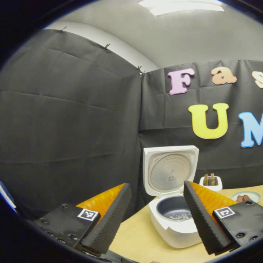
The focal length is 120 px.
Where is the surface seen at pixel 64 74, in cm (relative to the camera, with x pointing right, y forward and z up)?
(-50.8, 64.9, 45.0)

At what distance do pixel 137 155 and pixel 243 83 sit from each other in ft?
4.395

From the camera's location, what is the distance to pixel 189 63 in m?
1.014

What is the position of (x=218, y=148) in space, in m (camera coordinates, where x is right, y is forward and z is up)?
(0.673, 0.722, -0.151)

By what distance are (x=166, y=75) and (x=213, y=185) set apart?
4.369ft

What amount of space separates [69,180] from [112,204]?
0.747 metres

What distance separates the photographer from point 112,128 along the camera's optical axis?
39.71 inches

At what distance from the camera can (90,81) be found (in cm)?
84.0

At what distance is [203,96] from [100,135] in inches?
38.15

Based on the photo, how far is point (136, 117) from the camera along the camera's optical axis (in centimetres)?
125.9

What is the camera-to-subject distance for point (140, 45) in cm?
220.4

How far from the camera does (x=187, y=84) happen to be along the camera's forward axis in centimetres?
99.5

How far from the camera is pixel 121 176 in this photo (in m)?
0.999

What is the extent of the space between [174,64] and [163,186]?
11.356 feet

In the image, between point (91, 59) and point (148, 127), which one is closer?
point (91, 59)

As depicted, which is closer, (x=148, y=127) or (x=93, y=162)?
(x=93, y=162)

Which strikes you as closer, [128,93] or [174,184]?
[174,184]

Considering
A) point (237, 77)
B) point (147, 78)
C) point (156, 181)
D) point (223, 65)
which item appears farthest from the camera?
point (147, 78)

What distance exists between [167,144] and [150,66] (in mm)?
2845

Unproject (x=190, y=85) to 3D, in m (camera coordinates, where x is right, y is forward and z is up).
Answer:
(0.565, 0.969, 0.535)

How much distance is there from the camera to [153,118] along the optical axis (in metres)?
1.180

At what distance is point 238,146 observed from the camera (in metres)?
0.608

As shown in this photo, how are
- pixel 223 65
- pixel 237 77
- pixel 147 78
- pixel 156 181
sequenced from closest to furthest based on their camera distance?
pixel 156 181 → pixel 237 77 → pixel 223 65 → pixel 147 78
